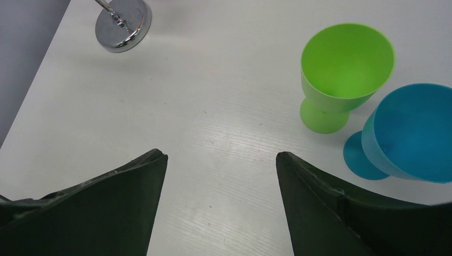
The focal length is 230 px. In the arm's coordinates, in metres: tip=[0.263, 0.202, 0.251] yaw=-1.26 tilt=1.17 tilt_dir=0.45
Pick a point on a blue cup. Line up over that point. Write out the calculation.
Blue cup: at (401, 148)
Going straight down, the gripper lands at: (266, 177)
Offset right in the picture ≈ 0.171 m
Offset up in the picture ≈ 0.029 m
Picture right, in the arm's axes = (cos(yaw), sin(yaw)) = (cos(-1.26), sin(-1.26)) = (0.306, -0.952)
Picture up, in the arm's axes = (-sin(yaw), cos(yaw)) = (0.952, 0.306)
Move = offset right × picture right + offset up × picture up = 0.171 × (0.306, -0.952) + 0.029 × (0.952, 0.306) = (0.080, -0.154) m
Goal = tip + move = (0.263, 0.202) + (0.080, -0.154) = (0.343, 0.048) m
Distance to move = √(0.080² + (-0.154)²) = 0.174 m
Lined up already (within 0.02 m)? 0.174 ≥ 0.02, so no
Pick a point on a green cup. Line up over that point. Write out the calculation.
Green cup: at (347, 55)
Going straight down, the gripper lands at: (266, 177)
Offset right in the picture ≈ 0.112 m
Offset up in the picture ≈ 0.125 m
Picture right, in the arm's axes = (cos(yaw), sin(yaw)) = (cos(-1.26), sin(-1.26)) = (0.306, -0.952)
Picture up, in the arm's axes = (-sin(yaw), cos(yaw)) = (0.952, 0.306)
Move = offset right × picture right + offset up × picture up = 0.112 × (0.306, -0.952) + 0.125 × (0.952, 0.306) = (0.153, -0.068) m
Goal = tip + move = (0.263, 0.202) + (0.153, -0.068) = (0.416, 0.134) m
Distance to move = √(0.153² + (-0.068)²) = 0.167 m
Lined up already (within 0.02 m)? 0.167 ≥ 0.02, so no
